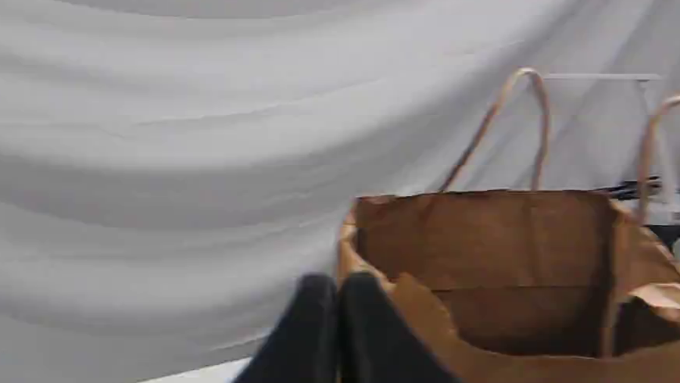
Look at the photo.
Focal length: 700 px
the point at (325, 175) range from camera (feet) = 5
distance camera to the point at (148, 208) (feet) = 4
farthest of the point at (442, 103) and the point at (73, 223) = point at (442, 103)
estimated depth of the point at (260, 100) (feet) = 5
the point at (198, 79) range from camera (feet) = 4
